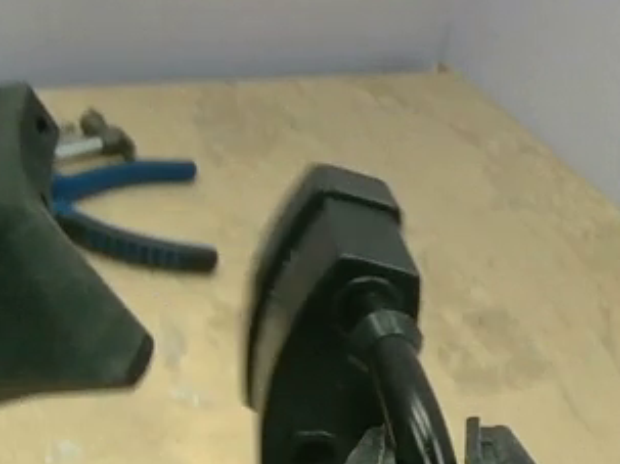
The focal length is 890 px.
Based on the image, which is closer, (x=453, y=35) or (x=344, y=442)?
(x=344, y=442)

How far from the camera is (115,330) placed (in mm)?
202

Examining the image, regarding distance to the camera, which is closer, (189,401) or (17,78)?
(189,401)

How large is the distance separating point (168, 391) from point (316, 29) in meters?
0.46

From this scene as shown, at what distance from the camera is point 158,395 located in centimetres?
48.8

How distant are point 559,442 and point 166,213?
0.30 m

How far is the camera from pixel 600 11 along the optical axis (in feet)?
2.55

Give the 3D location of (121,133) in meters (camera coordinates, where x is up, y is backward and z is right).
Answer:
(0.070, -0.668, -0.131)

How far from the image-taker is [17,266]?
22.1cm

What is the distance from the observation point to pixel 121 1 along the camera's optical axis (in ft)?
2.43

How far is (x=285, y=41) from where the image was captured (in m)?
0.85

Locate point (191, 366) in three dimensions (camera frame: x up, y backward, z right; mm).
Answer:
(-75, -509, -64)

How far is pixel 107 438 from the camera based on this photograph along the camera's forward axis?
0.46 m

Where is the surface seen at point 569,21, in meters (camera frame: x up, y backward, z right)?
(0.198, -0.810, 0.244)

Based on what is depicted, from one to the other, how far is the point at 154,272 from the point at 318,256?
414 millimetres

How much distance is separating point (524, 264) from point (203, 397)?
28.8cm

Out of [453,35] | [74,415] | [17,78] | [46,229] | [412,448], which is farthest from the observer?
[453,35]

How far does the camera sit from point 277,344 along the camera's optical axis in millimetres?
172

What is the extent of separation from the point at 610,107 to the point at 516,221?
6.29 inches

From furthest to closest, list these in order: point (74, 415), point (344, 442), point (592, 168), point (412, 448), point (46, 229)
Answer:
point (592, 168) > point (74, 415) > point (46, 229) > point (344, 442) > point (412, 448)

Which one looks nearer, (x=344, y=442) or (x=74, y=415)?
(x=344, y=442)

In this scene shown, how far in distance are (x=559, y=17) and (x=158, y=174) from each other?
1.363 feet

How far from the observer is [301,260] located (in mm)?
174
